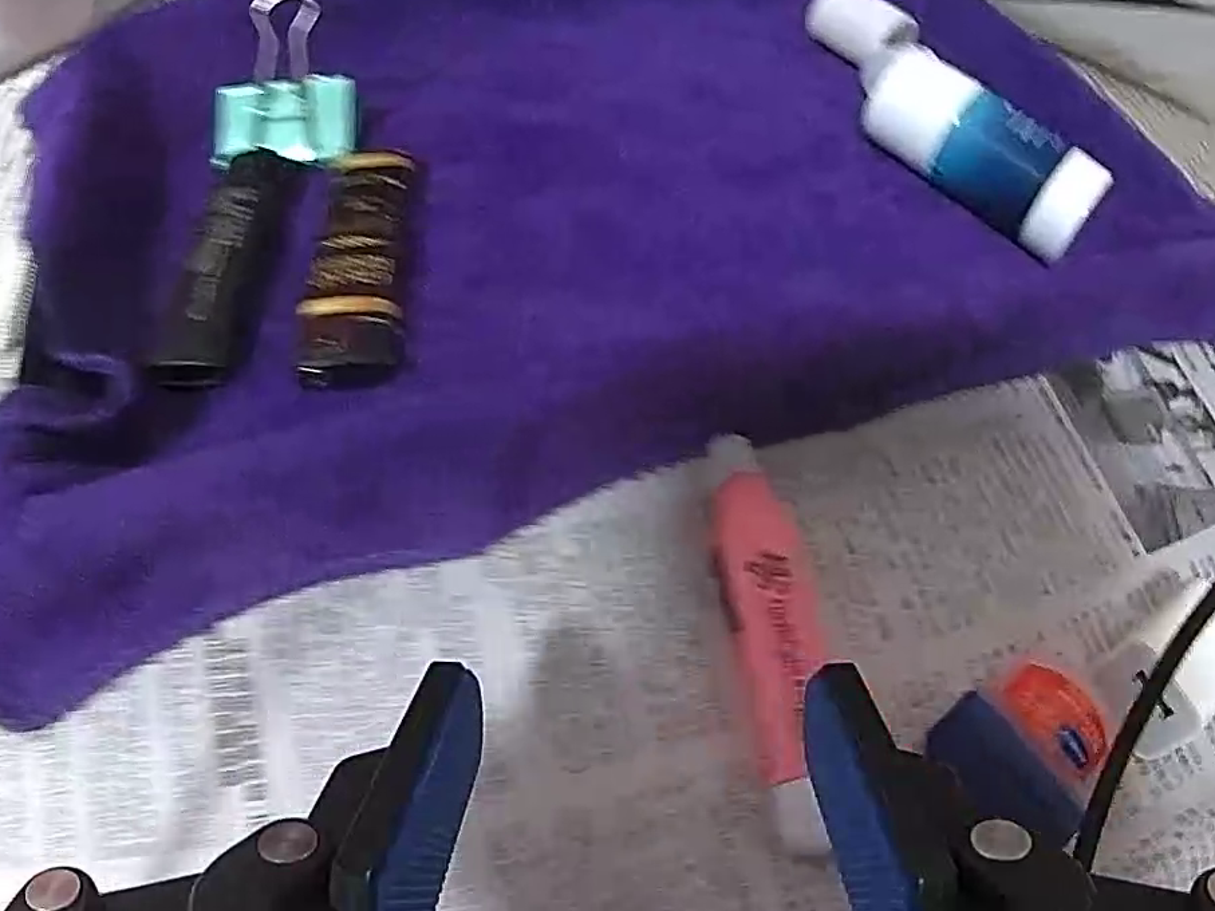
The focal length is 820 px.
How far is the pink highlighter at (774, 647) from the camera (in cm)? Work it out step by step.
True size ~ 1.8 cm
Endpoints: (735, 656), (825, 637)
Size in pixels = sqrt((825 - 735)**2 + (656 - 637)**2) = 92 px
Depth = focal length * true size / size in pixels = 820 * 1.8 / 92 = 16.0 cm
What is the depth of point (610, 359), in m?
0.151
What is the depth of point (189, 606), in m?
0.144
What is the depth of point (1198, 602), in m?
0.149
